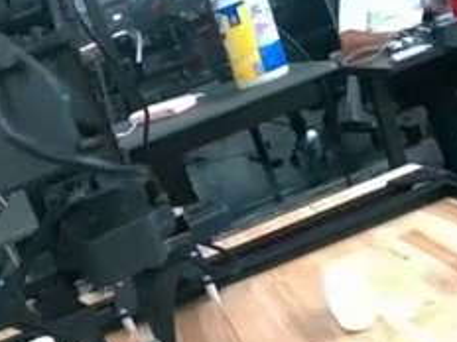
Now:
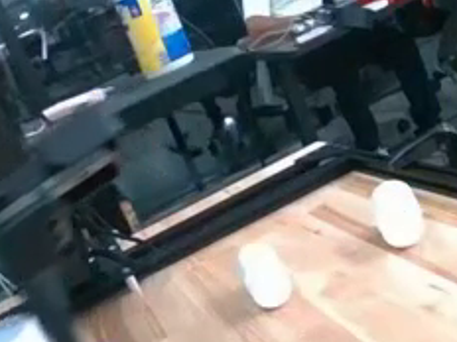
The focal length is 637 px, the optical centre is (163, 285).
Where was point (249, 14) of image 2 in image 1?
[344, 28]
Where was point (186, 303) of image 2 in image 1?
[265, 317]
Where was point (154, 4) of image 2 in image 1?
[254, 15]
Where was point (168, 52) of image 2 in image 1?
[263, 62]
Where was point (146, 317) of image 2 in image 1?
[224, 326]
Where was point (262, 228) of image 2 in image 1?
[348, 249]
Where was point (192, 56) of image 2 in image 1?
[286, 68]
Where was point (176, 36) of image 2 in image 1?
[272, 47]
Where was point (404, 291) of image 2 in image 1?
out of view
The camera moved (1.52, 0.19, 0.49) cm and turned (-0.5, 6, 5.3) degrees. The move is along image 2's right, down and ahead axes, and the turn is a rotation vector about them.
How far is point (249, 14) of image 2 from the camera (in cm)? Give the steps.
Same point in image 1: (344, 28)
Lens distortion: small
Without the rotation = (344, 28) rotated by (0.5, -6, -5.3) degrees = (250, 15)
Parallax in x = 250 − 249 = 1 px, too small to triangulate
Depth ≈ 329.9 cm
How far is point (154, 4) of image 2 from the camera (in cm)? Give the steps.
Same point in image 1: (254, 15)
Lens distortion: small
Without the rotation = (254, 15) rotated by (0.5, -6, -5.3) degrees = (162, 6)
Parallax in x = 162 − 154 = 8 px, too small to triangulate
Depth ≈ 123.5 cm
